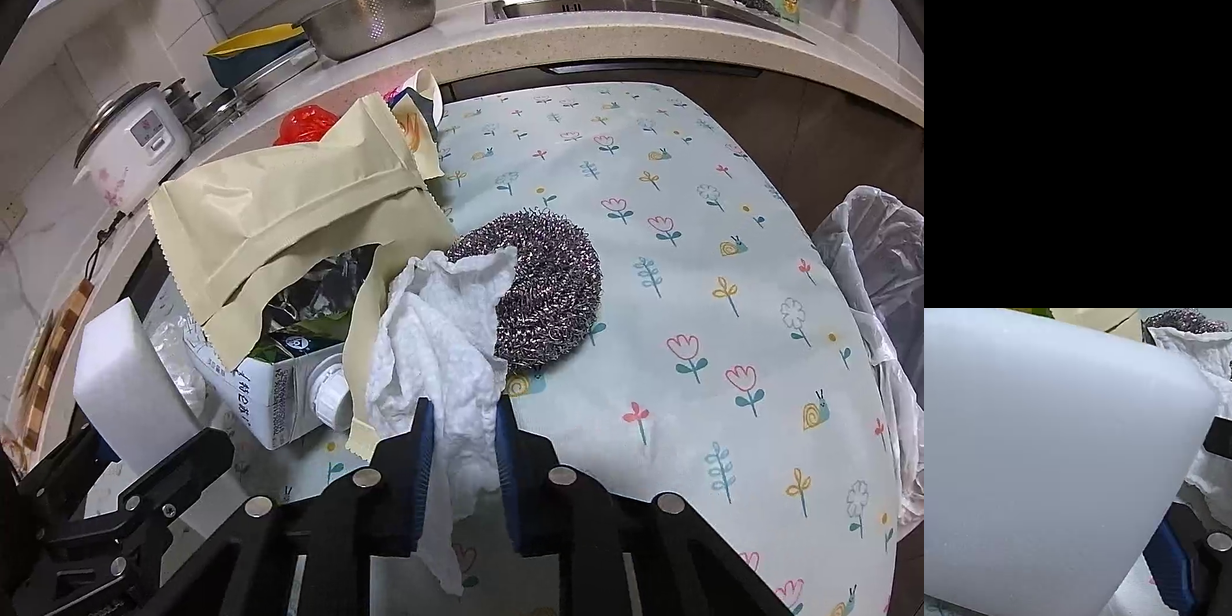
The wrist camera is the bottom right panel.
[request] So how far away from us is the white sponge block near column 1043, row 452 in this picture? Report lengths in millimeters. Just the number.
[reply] 82
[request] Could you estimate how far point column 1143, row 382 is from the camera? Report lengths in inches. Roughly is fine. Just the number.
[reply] 3
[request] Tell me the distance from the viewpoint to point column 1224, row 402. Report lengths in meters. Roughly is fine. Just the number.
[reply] 0.18
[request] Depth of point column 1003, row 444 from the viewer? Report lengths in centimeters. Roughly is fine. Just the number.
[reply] 8
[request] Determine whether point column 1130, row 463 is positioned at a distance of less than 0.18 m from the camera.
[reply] Yes
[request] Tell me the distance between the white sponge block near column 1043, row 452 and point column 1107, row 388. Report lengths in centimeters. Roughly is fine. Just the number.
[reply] 2
